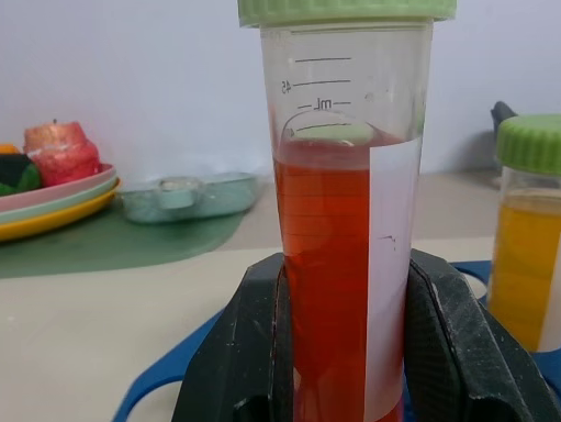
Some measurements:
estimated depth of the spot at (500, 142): 13 cm
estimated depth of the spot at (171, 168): 53 cm
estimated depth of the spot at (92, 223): 45 cm
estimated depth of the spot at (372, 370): 8 cm
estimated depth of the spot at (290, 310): 8 cm
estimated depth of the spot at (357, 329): 8 cm
